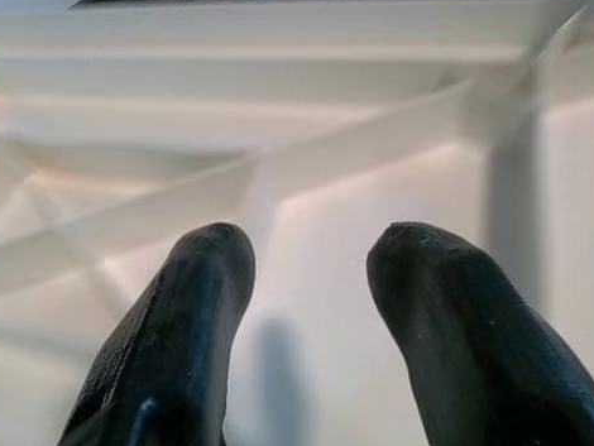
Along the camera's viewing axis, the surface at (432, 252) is 8.2 centimeters out.
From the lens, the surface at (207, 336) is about 6.7 centimeters away.
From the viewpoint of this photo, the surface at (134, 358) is 6.2 centimeters away.
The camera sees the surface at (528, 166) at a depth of 18.4 centimeters.
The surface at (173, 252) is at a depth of 8.5 centimeters.
